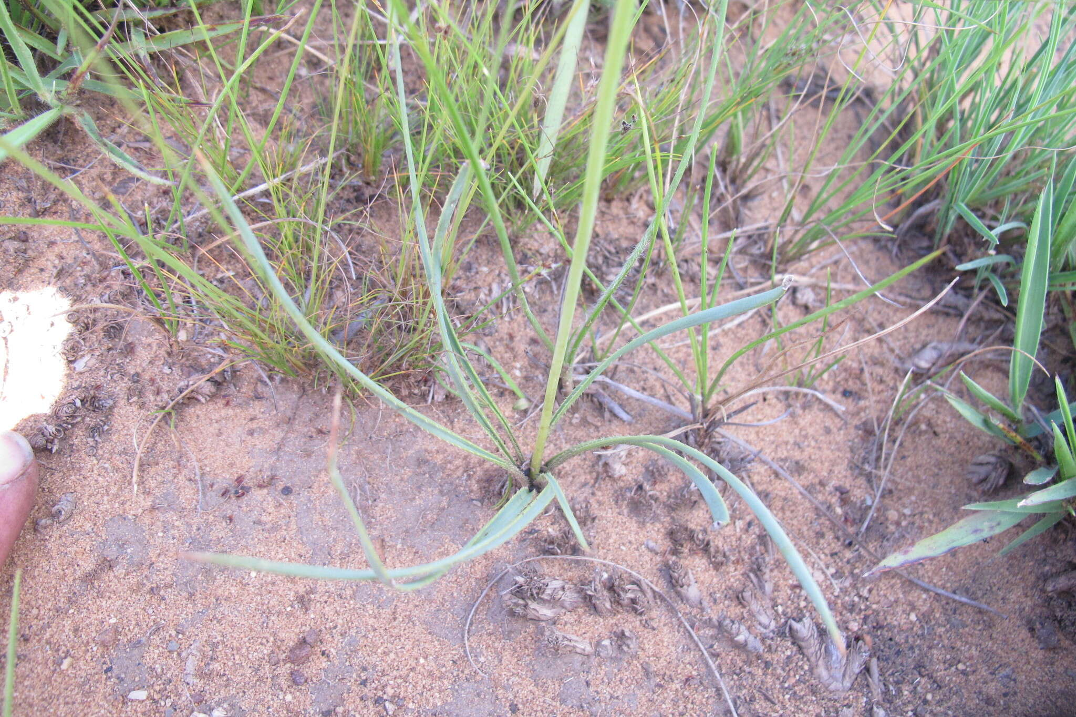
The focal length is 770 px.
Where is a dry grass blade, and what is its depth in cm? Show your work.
Pixel: (166, 413)
Endpoints: (131, 494), (228, 358)
Size in the image = √((228 - 131)² + (494 - 358)²) = 167 px
True size ≈ 5.4 cm
Distance = focal length · true size / size in the image = 770 · 5.4 / 167 = 24.9 cm
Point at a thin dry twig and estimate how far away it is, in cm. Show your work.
Pixel: (845, 530)
Endpoints: (715, 429), (1006, 616)
Size in the image = √((1006 - 715)² + (616 - 429)²) = 346 px
True size ≈ 12.4 cm
Distance = focal length · true size / size in the image = 770 · 12.4 / 346 = 27.6 cm
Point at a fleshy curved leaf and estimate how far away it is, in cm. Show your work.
Pixel: (952, 539)
Endpoints: (864, 575), (1023, 513)
Size in the image = √((1023 - 864)² + (575 - 513)²) = 171 px
True size ≈ 5.6 cm
Distance = focal length · true size / size in the image = 770 · 5.6 / 171 = 25.2 cm
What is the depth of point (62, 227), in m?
0.262
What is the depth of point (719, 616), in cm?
24.9
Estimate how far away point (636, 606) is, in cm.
24.3
